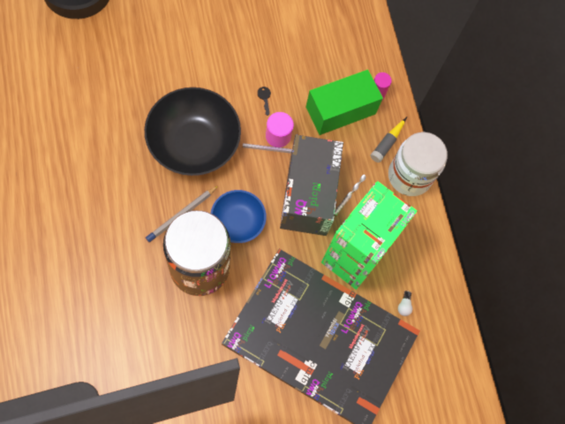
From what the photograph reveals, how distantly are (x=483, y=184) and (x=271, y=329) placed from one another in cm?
93.6

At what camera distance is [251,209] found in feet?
3.644

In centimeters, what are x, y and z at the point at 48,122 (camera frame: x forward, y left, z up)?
(113.5, 35.3, 13.5)

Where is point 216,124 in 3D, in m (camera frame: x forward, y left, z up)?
(1.146, 0.100, 0.132)

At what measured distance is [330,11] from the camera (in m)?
1.232

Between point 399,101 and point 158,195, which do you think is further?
point 399,101

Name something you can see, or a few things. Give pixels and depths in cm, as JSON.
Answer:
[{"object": "block", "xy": [343, 102], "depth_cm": 112.1}]

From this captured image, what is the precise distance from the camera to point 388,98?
3.906 feet

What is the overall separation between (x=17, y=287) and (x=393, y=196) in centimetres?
53.7

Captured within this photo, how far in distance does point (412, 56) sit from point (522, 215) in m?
0.757

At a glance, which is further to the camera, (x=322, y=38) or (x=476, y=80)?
(x=476, y=80)

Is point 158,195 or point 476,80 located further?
point 476,80

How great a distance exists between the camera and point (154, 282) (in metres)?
1.072

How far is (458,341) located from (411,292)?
0.096 metres

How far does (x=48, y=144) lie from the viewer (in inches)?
44.26

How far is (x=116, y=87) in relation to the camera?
45.72 inches

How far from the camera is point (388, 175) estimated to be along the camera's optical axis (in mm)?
1140

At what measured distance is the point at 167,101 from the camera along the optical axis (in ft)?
3.687
